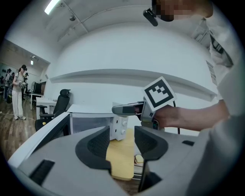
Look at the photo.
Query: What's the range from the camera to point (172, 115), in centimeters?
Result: Its depth is about 12.3 centimeters.
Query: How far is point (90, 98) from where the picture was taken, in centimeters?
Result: I'd say 93.9 centimeters.
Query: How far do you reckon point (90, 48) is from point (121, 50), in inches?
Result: Around 29.4 inches, point to point.
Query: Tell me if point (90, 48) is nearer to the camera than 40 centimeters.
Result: No
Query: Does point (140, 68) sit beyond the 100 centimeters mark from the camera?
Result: No
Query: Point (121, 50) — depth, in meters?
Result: It's about 0.709 meters away.
